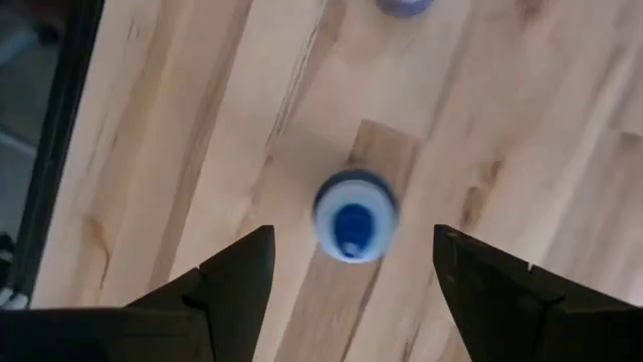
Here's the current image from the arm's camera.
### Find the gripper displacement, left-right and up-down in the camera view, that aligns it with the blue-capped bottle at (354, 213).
0.2 centimetres to the left and 0.8 centimetres up

